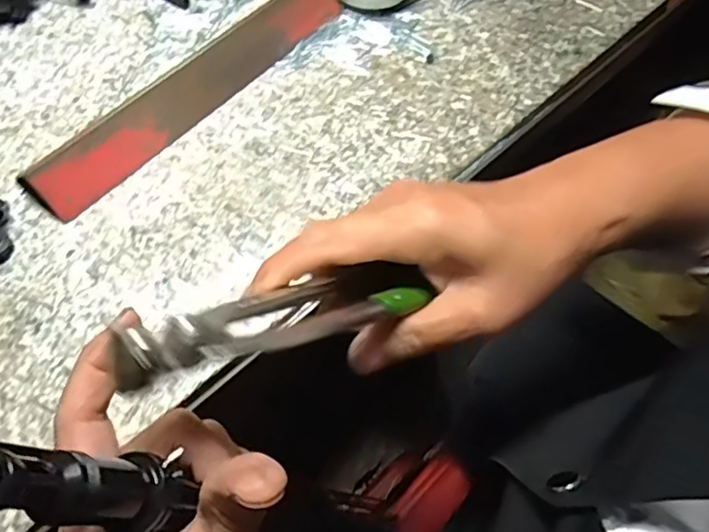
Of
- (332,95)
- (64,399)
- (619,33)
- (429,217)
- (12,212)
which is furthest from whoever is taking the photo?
(619,33)

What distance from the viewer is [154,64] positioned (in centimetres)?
41.7

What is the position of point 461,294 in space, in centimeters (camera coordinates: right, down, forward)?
(4.2, 1.1, 24.5)

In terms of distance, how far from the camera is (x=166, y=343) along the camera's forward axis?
0.184 meters

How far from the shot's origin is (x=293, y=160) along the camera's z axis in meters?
0.386

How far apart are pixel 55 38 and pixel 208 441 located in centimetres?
34.6

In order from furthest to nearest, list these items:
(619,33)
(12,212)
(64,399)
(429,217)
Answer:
1. (619,33)
2. (12,212)
3. (429,217)
4. (64,399)

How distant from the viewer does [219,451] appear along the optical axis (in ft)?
0.743

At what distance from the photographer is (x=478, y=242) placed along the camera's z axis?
23.9 centimetres

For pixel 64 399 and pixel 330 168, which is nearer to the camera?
pixel 64 399

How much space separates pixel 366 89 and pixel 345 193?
9.3 centimetres

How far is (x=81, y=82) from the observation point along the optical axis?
40.3 centimetres

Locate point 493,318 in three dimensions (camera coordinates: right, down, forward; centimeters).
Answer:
(5.5, 2.1, 24.5)

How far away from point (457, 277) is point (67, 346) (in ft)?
0.682

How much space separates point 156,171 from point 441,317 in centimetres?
22.0

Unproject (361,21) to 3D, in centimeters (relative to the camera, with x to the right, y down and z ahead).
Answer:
(0.5, -18.8, 45.4)

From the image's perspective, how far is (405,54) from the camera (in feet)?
1.449

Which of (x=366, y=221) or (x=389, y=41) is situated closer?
(x=366, y=221)

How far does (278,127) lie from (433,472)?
17.45 inches

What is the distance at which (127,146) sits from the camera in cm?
36.7

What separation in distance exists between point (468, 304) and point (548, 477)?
9.3 centimetres

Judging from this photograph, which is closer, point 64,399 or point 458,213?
point 64,399

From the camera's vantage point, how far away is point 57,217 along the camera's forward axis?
349mm
